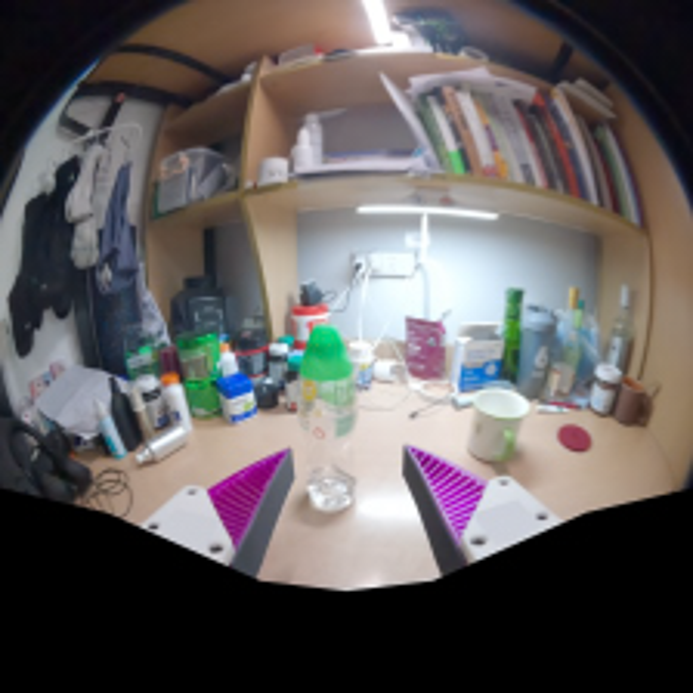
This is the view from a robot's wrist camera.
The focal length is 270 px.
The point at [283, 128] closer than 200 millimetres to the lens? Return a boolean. False
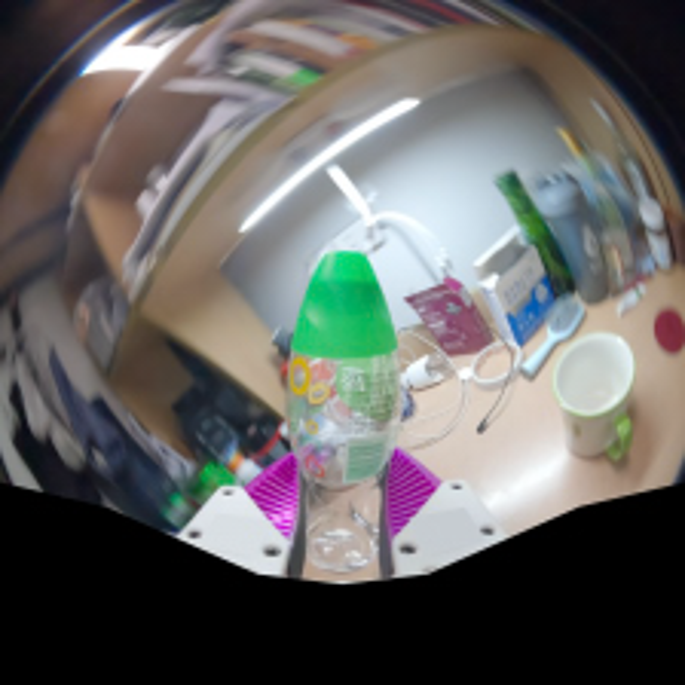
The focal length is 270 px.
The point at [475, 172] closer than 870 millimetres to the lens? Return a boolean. True
